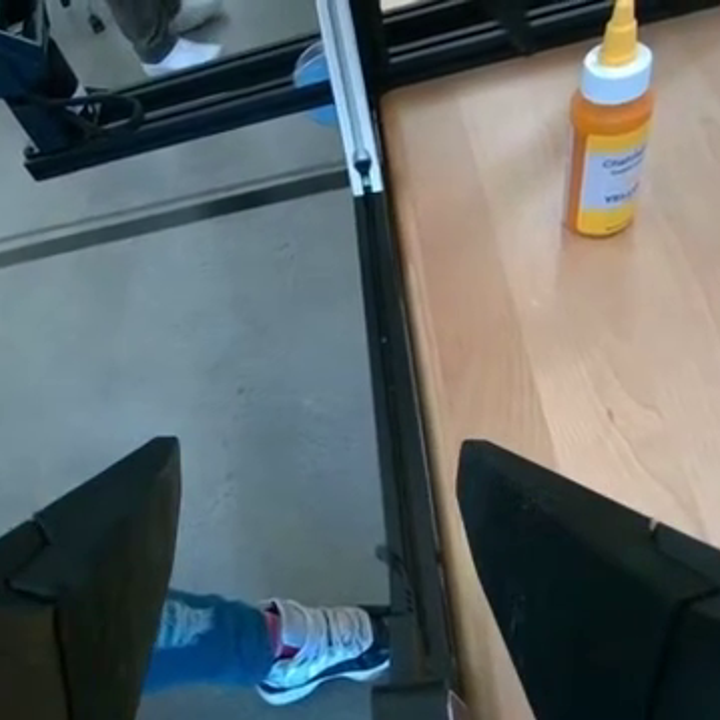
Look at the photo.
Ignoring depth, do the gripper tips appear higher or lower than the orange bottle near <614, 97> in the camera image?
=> lower
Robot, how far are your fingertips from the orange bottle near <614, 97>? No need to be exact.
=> 262 millimetres
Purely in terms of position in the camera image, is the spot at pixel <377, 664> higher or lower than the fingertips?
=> lower
